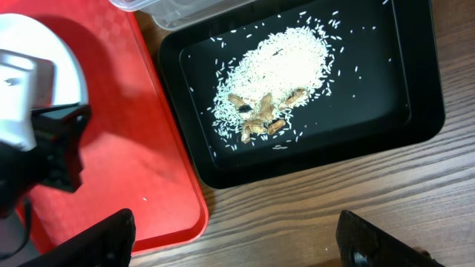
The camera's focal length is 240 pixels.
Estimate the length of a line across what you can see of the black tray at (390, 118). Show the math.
Physical size ~ 27.3 cm
Opposite edges: (173, 110), (434, 48)
Size in pixels = sqrt((434 - 173)**2 + (110 - 48)**2) = 268 px
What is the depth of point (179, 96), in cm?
28.9
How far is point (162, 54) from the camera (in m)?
0.266
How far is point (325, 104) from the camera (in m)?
0.287
